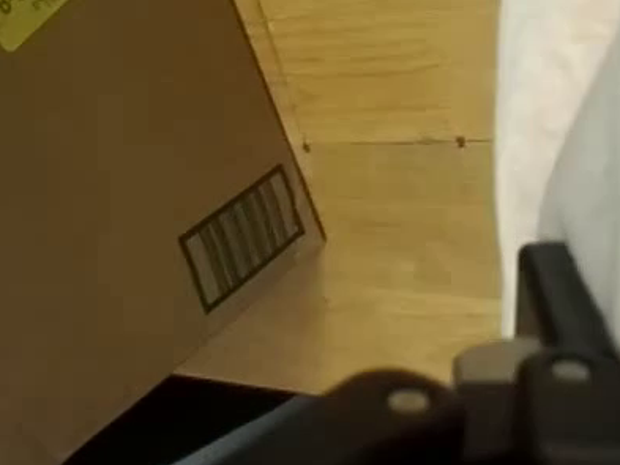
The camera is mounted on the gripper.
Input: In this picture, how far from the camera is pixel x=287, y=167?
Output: 21.9 inches, roughly.
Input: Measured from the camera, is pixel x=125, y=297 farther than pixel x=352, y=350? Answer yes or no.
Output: No.
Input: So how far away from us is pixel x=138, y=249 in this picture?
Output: Roughly 18.9 inches from the viewpoint.
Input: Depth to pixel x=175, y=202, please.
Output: Depth: 19.6 inches.
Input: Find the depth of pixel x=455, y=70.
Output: The depth is 18.9 inches.
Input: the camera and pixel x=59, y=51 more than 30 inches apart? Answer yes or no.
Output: No.
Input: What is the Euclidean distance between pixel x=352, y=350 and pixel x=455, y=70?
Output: I'd say 7.2 inches.
